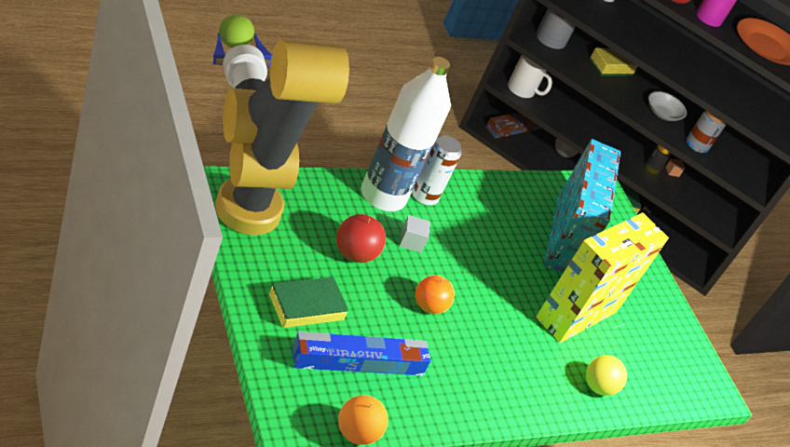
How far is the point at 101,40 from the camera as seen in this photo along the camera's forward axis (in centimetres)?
170.8

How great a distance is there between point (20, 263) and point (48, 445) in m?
0.495

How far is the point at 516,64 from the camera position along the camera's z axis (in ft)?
10.945

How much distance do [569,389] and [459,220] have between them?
1.275ft

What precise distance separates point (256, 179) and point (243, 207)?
0.085 m

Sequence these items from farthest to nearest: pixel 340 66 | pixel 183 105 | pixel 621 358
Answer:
pixel 621 358
pixel 340 66
pixel 183 105

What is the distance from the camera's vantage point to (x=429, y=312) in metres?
1.924

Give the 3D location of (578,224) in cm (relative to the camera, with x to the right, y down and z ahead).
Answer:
(32.3, 0.2, 203.6)

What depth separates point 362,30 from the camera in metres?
3.529

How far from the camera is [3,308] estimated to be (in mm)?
2424

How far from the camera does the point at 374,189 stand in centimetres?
206.2

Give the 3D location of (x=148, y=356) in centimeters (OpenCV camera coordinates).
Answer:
(-30.9, 16.6, 145.3)

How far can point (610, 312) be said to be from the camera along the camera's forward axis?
206.7 centimetres

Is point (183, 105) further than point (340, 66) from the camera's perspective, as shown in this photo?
No

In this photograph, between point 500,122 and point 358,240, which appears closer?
point 358,240

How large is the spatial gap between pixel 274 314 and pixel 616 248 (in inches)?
22.25

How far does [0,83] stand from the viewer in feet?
9.449
